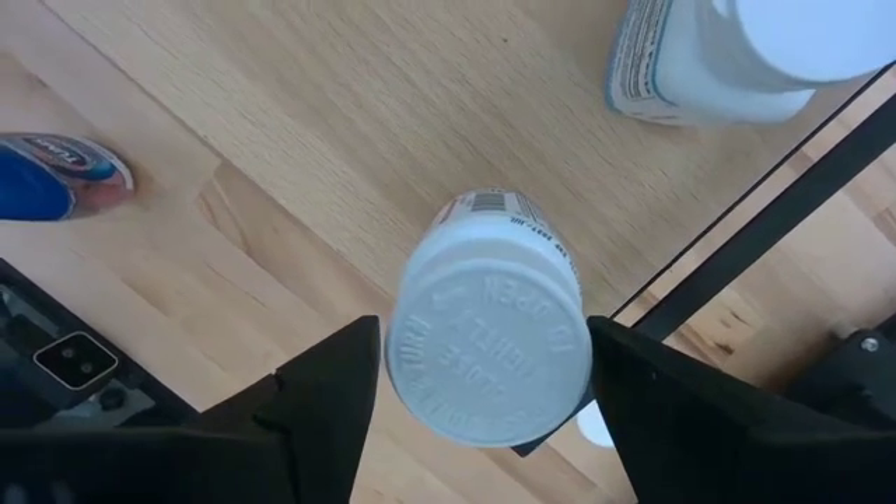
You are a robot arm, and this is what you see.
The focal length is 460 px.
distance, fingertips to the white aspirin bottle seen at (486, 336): 19 mm
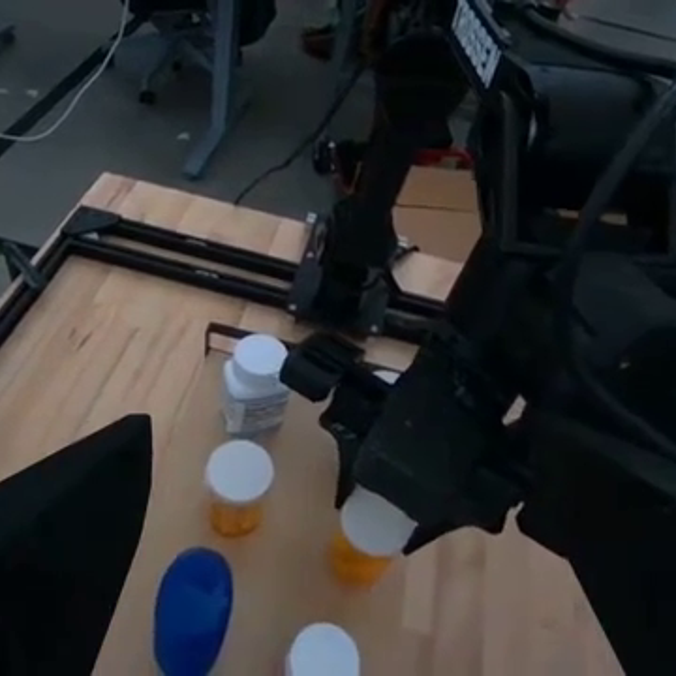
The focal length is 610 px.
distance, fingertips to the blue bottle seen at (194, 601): 249 mm
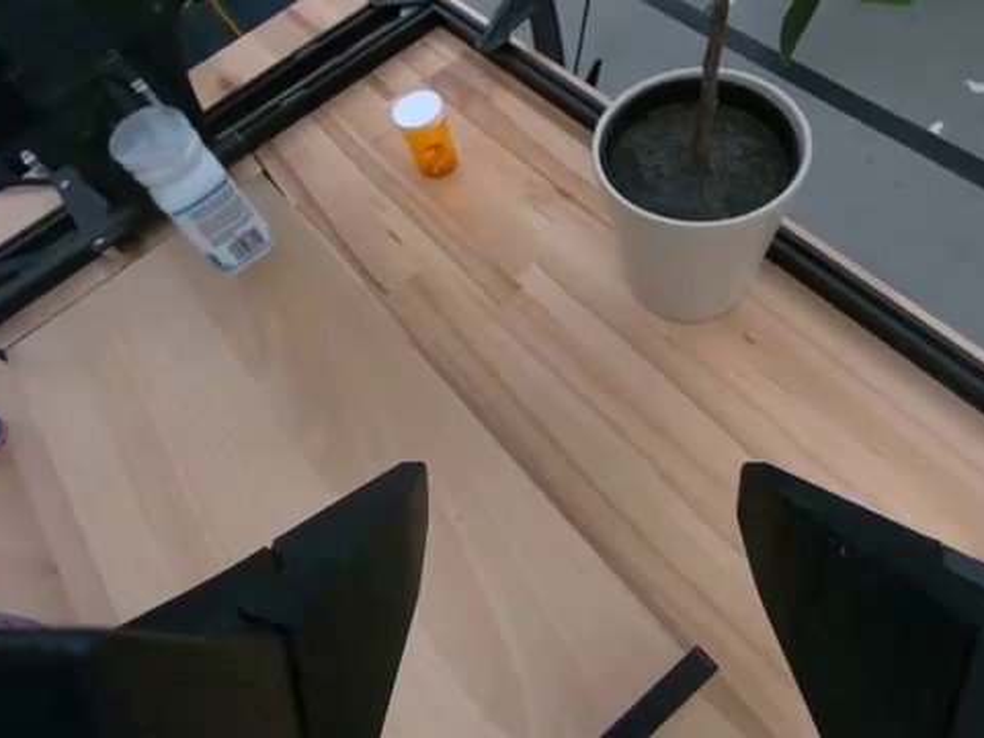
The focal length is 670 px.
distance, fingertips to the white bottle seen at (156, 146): 314 mm
